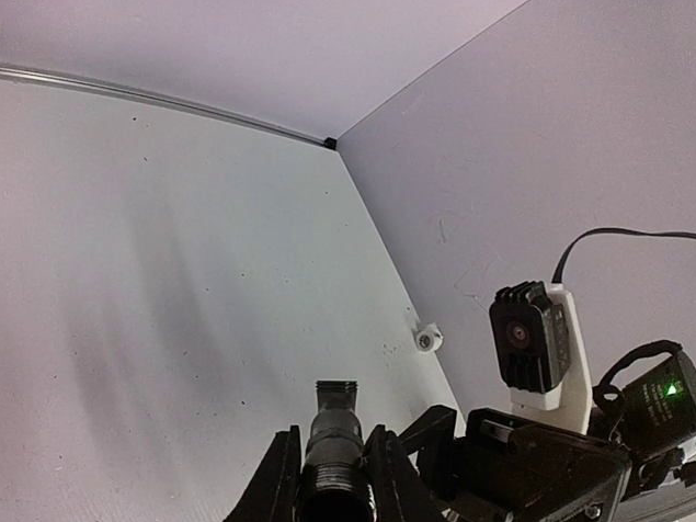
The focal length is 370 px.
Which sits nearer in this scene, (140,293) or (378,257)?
(140,293)

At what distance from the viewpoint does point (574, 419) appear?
16.2 cm

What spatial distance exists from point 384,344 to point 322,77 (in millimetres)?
469

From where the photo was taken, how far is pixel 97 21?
0.995 feet

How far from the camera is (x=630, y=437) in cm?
16.6

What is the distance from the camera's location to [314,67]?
0.572 metres

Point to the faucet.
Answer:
(334, 420)

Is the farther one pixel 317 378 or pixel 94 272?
pixel 317 378

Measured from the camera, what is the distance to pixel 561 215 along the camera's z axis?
1.926ft

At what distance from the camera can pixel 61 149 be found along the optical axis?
29.3 centimetres

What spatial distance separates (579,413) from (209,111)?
1.930ft

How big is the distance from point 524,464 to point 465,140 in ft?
2.071

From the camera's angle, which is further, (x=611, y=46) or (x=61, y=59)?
(x=611, y=46)

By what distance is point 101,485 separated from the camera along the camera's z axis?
20.1cm

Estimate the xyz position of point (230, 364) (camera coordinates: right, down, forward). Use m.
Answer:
(-0.117, 0.104, 0.352)

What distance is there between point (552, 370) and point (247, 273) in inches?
13.77

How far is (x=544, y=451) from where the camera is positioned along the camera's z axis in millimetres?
151

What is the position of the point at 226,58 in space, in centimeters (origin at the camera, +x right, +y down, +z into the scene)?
(-17.6, -29.5, 46.9)
